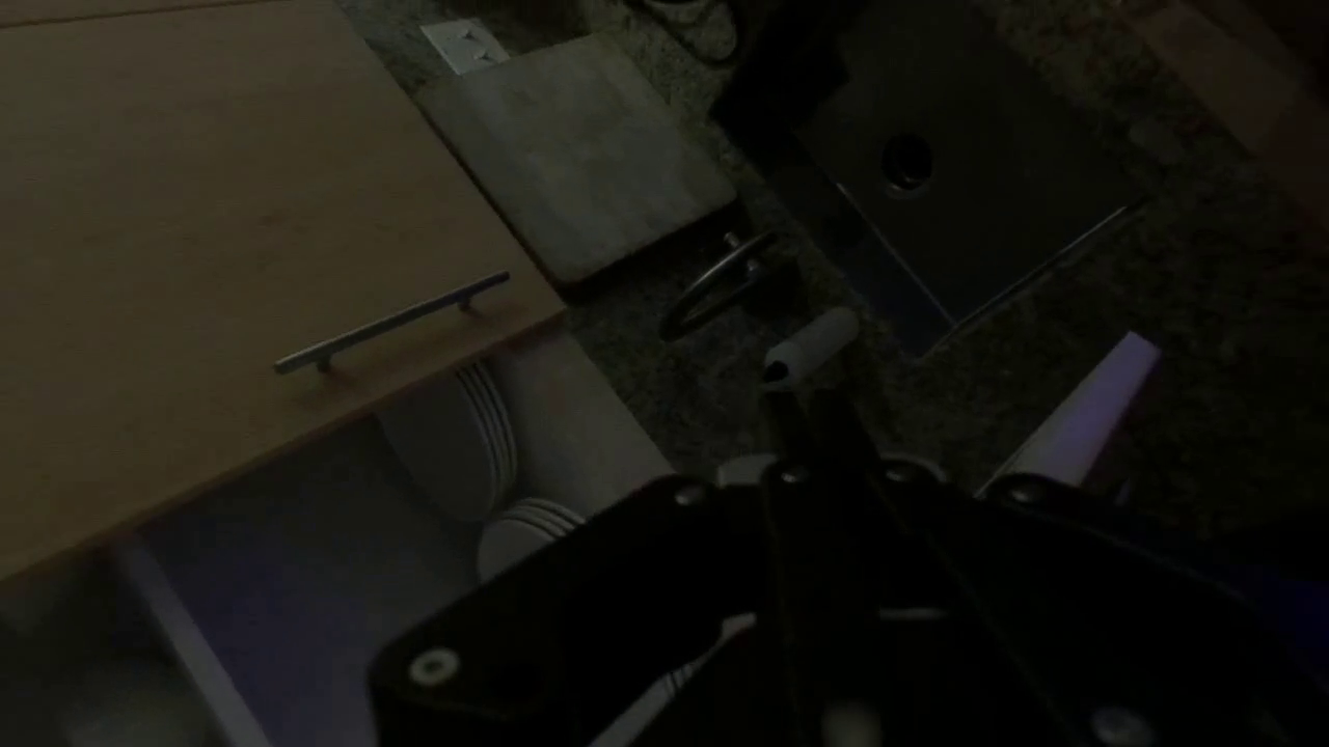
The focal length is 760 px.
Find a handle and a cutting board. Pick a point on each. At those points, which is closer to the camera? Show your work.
Handle: at (316, 354), depth ≈ 56.0 cm
Cutting board: at (593, 172), depth ≈ 119.0 cm
Depths: 56.0 < 119.0
Closer to the camera: handle
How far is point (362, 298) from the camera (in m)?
0.632
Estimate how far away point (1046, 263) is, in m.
1.112
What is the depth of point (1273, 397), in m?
0.873
